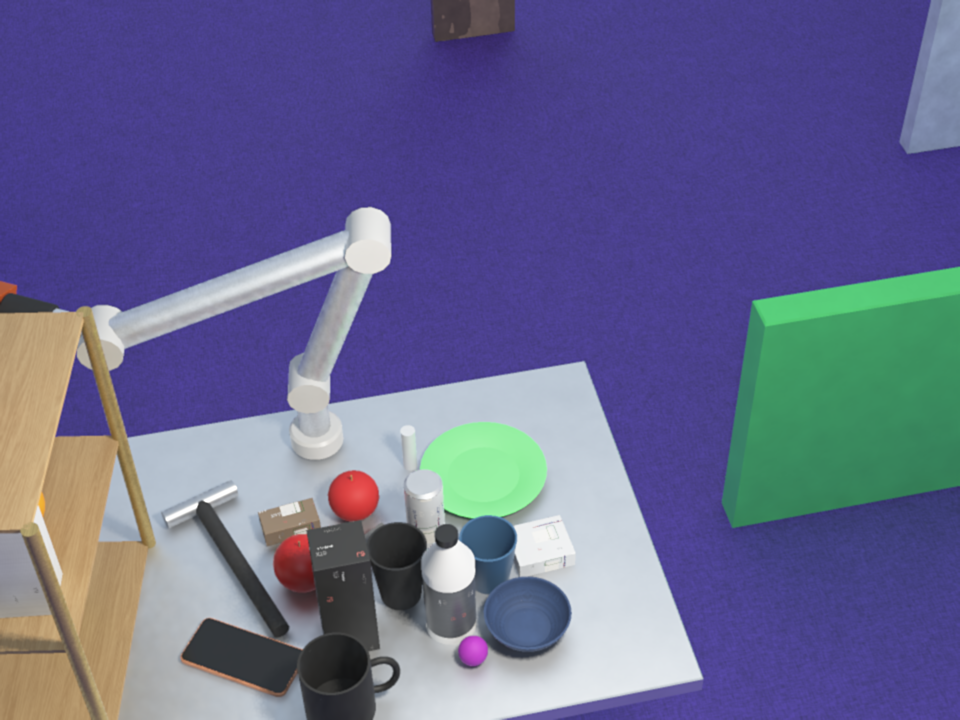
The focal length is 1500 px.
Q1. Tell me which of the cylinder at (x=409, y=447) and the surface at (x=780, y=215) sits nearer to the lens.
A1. the cylinder at (x=409, y=447)

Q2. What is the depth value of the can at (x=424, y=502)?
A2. 6.7 feet

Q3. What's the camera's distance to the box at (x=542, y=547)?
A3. 6.9 feet

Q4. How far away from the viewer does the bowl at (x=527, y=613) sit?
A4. 6.7 feet

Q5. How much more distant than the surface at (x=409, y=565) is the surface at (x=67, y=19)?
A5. 9.0 feet

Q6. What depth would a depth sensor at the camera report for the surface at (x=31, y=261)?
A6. 13.1 feet

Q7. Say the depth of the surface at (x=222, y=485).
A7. 7.2 feet

